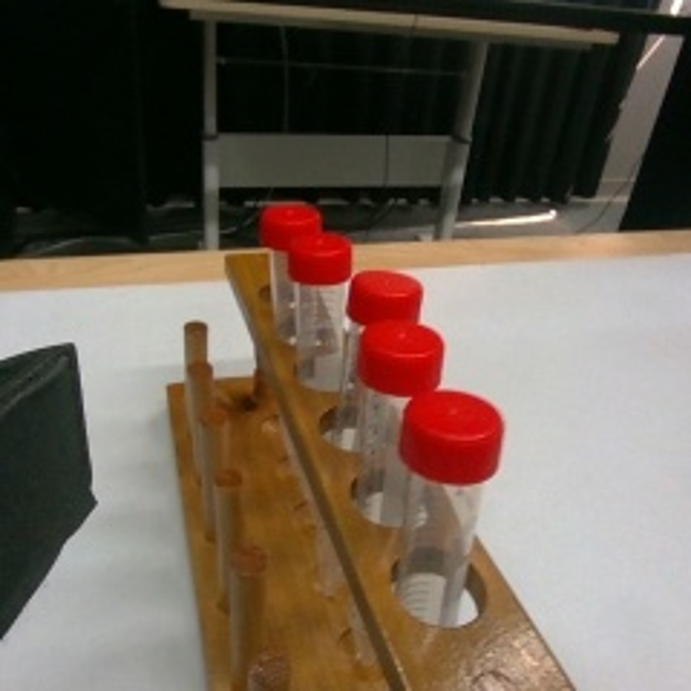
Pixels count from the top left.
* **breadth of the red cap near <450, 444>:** 0.019 m
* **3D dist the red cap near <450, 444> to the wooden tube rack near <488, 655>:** 0.050 m
